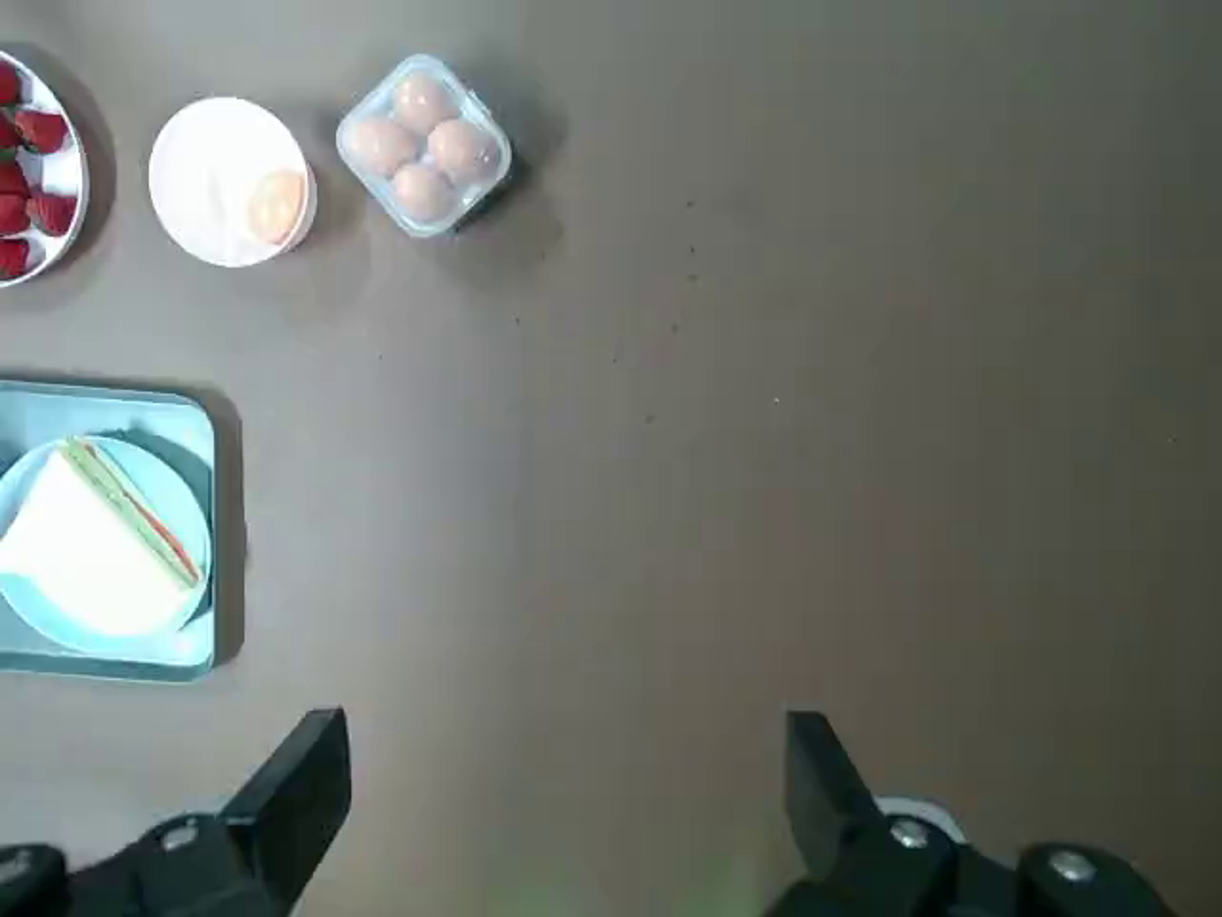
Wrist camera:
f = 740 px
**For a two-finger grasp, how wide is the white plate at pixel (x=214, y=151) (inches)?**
4.7 in

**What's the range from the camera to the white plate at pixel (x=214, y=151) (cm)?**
56.2 cm

